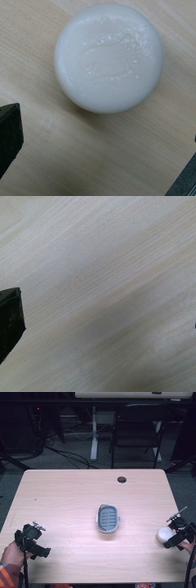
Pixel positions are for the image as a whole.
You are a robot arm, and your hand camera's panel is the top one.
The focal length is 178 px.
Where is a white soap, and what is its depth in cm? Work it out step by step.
Pixel: (108, 57)
Endpoints: (54, 58), (162, 58)
Apparent size = 162 − 54 = 108 px
Physical size ≈ 6.2 cm
Depth = focal length × physical size / apparent size = 178 × 6.2 / 108 = 10.2 cm
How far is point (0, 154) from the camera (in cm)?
7.0
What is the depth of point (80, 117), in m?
0.14
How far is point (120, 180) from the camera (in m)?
0.15
